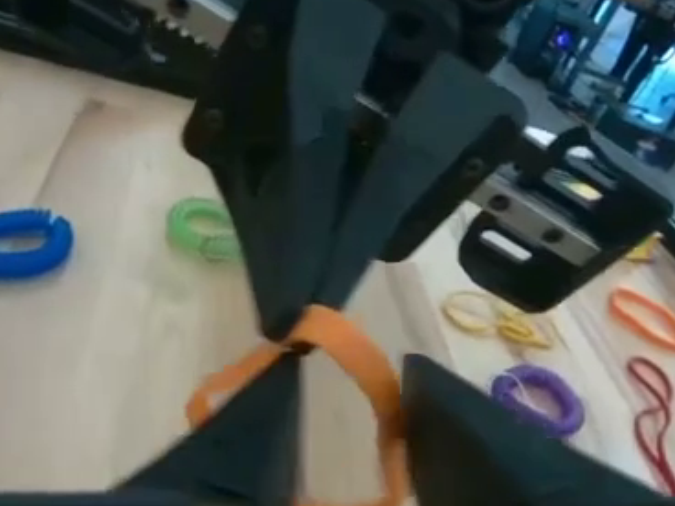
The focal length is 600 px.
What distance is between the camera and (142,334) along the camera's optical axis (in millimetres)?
260

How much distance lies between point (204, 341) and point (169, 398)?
0.038 metres

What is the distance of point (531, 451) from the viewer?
6.8 cm

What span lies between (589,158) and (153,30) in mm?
126

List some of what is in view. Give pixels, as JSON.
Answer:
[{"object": "thin orange rubber band", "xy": [360, 380]}]

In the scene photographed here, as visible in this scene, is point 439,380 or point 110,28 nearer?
point 439,380

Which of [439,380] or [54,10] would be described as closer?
[439,380]

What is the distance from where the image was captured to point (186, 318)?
27.9cm

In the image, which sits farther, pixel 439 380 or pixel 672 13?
pixel 672 13

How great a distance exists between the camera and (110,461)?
8.20 inches

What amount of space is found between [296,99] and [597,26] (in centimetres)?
458.7

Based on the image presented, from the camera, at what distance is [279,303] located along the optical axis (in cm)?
10.2

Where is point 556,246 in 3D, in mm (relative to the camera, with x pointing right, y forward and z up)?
(65, 180, 2)

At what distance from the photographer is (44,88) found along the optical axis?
0.403m

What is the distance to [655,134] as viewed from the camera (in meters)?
3.813

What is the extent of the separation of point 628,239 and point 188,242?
0.220 metres

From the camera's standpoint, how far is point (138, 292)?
0.921ft

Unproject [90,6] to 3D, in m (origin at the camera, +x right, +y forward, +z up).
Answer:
(-0.068, 0.161, 0.068)
